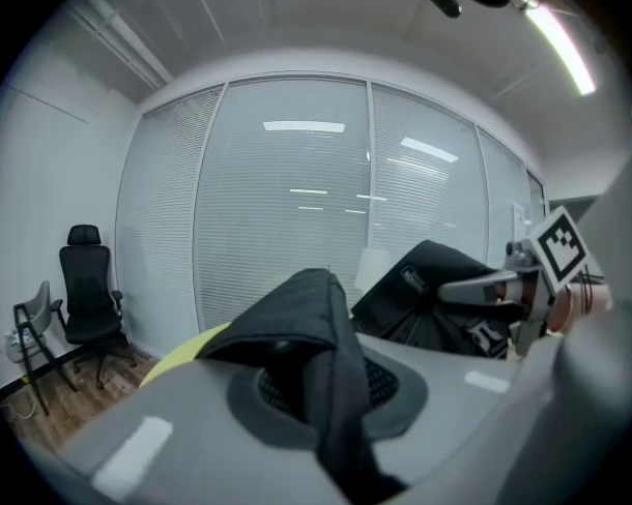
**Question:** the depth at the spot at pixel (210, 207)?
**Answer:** Looking through the camera, the spot at pixel (210, 207) is about 843 mm away.

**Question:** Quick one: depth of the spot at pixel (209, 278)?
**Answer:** From where the picture was taken, the spot at pixel (209, 278) is about 863 mm away.

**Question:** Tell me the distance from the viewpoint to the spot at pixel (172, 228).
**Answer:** The camera is separated from the spot at pixel (172, 228) by 837 mm.

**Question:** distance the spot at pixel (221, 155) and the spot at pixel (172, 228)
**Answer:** The direct distance between the spot at pixel (221, 155) and the spot at pixel (172, 228) works out to 584 mm.

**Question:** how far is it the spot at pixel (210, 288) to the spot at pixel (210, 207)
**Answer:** A straight line from the spot at pixel (210, 288) to the spot at pixel (210, 207) would be 505 mm long.

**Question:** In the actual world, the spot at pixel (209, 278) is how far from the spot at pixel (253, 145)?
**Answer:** The distance of the spot at pixel (209, 278) from the spot at pixel (253, 145) is about 881 mm.

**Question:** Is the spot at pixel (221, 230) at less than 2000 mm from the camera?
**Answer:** Yes.

